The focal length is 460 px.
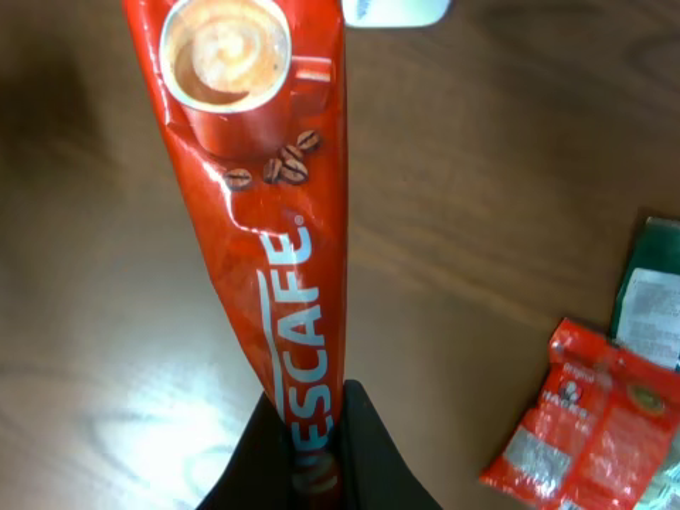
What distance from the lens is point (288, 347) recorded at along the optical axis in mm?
82

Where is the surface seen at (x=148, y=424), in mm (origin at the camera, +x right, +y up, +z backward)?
(-175, -155, -405)

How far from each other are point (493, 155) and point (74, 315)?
0.404 m

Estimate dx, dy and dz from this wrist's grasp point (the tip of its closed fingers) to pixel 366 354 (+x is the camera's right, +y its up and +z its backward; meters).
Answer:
(0.030, -0.054, -0.318)

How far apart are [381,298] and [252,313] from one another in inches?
13.27

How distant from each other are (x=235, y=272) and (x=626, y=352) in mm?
426

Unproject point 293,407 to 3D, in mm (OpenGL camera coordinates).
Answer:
(-9, -28, -85)

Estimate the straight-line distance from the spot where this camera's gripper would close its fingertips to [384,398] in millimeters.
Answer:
336

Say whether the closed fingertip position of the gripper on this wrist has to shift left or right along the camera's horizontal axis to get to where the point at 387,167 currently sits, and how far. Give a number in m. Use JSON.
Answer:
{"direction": "right", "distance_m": 0.049}

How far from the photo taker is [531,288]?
16.45 inches

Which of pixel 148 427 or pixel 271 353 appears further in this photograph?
pixel 148 427

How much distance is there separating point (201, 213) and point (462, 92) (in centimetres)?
38.5

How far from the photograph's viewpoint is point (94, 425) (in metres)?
0.404

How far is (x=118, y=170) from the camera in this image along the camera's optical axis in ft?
1.317

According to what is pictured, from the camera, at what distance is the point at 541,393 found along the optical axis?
39.8cm

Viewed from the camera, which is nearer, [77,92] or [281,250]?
[281,250]

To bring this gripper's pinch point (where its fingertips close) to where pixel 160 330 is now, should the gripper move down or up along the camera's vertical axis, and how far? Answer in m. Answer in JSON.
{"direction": "down", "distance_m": 0.034}

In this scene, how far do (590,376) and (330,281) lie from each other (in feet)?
1.280

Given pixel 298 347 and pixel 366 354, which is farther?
pixel 366 354

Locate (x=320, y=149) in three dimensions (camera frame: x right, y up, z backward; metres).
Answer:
(-0.003, 0.017, -0.075)

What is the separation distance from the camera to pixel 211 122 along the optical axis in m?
0.071

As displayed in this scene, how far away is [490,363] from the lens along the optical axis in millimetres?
417

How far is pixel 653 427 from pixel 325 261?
1.373ft

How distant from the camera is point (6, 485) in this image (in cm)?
40.1

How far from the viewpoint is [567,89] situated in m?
0.417
